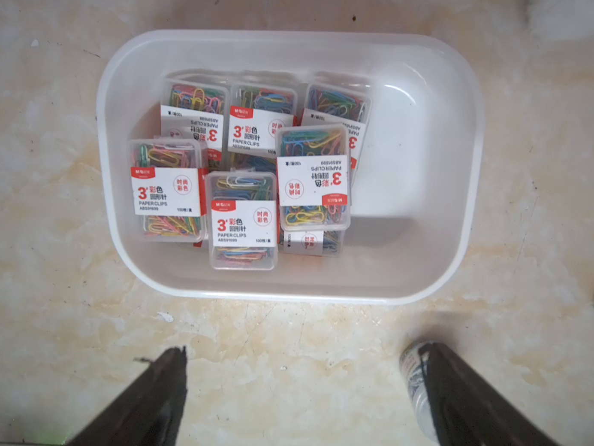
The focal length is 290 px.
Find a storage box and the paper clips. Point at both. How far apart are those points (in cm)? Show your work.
Storage box: at (463, 161), depth ≈ 19.7 cm
Paper clips: at (243, 219), depth ≈ 20.8 cm
Offset in the image plane ≈ 15.7 cm
Depth offset = 20.8 - 19.7 = 1.1 cm
Total distance = sqrt(offset in the image plane^2 + depth offset^2) = sqrt(15.7^2 + 1.1^2) = 15.7 cm
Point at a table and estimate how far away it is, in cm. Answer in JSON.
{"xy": [22, 309], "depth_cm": 29.0}
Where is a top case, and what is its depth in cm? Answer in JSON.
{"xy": [314, 175], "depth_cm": 20.3}
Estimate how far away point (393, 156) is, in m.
0.251
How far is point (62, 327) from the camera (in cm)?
29.3
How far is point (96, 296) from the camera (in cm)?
28.5
